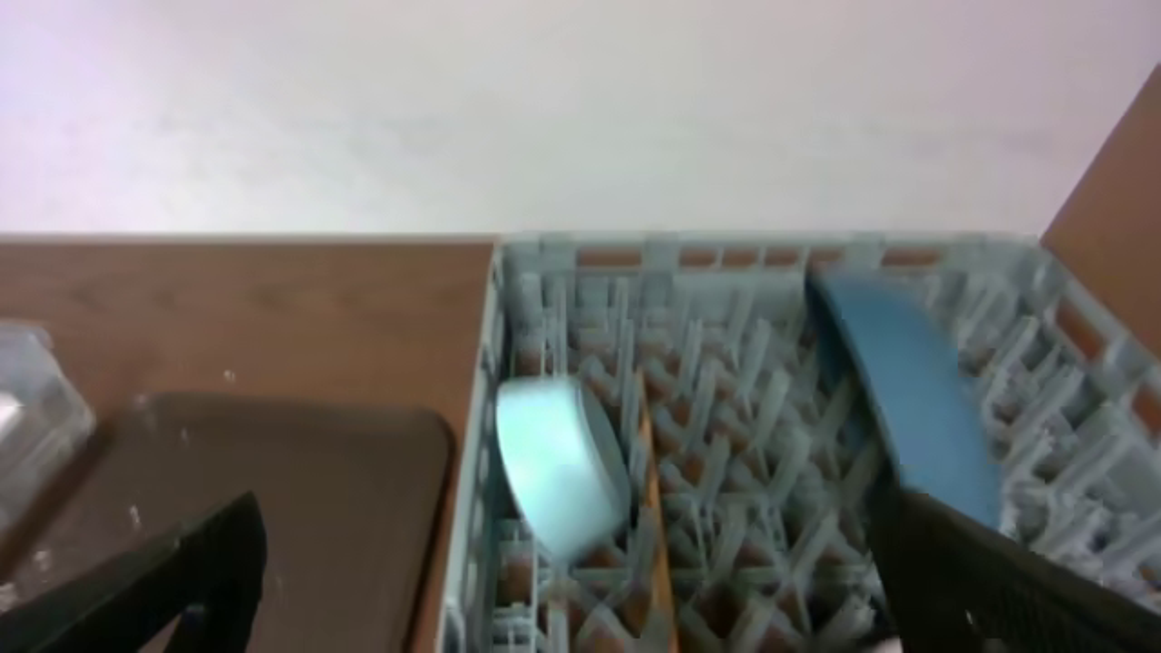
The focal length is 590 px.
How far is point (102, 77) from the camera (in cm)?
57.2
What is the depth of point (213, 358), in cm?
55.6
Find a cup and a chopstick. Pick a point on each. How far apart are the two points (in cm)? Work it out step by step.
Cup: at (565, 461), depth ≈ 33.7 cm
Chopstick: at (661, 565), depth ≈ 7.1 cm
Offset across the image ≈ 5.2 cm
Depth offset = 33.7 - 7.1 = 26.6 cm
Distance = sqrt(offset across the image^2 + depth offset^2) = sqrt(5.2^2 + 26.6^2) = 27.1 cm
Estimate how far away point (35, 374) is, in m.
0.435
